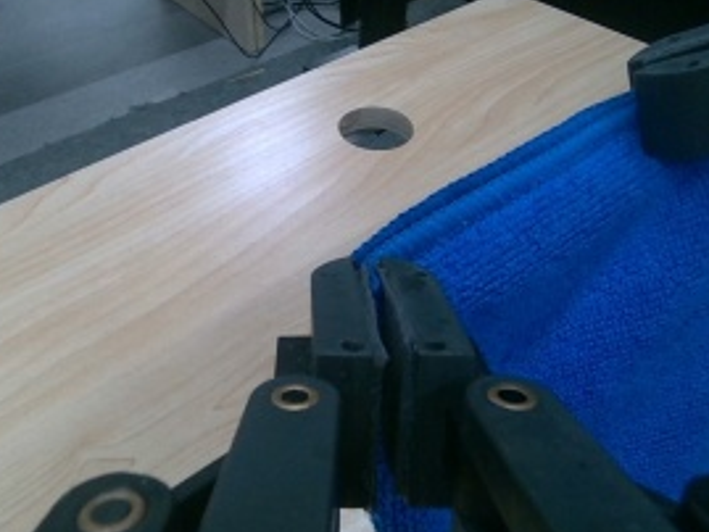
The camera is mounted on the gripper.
**Can you tell if the surface at <499, 27> is closer to the camera than the surface at <267, 399>?**
No

**Can you tell if the surface at <301, 88> is closer to the camera than the surface at <702, 325>?**
No

**Can you tell if the surface at <193, 80> is closer to the camera than the surface at <320, 77>?**
No

**Looking at this photo, what's the depth of the surface at <217, 53>? Answer in centimetres. Roughly is fine.**
Its depth is about 160 centimetres.

**What's the as-the-crow-flies distance from the surface at <217, 53> to the surface at <193, 80>? Answer in centimetres. Roughly is fine.**
Best guess: 15 centimetres.

**What's the distance between the surface at <267, 399> and the surface at <702, 325>? Answer in centimetres. Roughly is fine.**
Estimated: 14 centimetres.

